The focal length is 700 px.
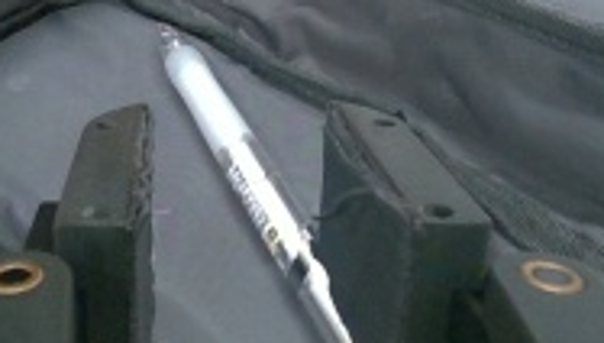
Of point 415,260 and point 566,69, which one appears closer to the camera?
point 415,260

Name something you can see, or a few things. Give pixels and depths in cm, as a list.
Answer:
- white cap (256, 179): 17.7 cm

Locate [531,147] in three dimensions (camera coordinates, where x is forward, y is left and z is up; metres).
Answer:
(0.185, -0.055, 0.006)

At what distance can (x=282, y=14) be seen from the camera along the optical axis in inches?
8.36

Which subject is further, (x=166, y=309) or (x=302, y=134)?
(x=302, y=134)

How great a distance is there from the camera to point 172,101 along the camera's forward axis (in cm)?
20.0

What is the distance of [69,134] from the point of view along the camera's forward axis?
18.8 cm

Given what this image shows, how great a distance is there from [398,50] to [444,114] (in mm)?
21

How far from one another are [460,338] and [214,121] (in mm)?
120

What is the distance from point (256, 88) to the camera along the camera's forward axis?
0.205m

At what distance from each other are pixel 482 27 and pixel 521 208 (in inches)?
1.80

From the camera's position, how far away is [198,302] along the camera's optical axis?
0.164 m

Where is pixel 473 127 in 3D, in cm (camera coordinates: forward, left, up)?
(19.3, -4.4, 1.2)

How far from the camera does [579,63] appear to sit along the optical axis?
173 mm

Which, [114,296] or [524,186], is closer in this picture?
[114,296]

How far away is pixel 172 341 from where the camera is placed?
0.510ft

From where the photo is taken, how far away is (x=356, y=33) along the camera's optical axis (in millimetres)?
204

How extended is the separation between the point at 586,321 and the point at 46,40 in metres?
0.183
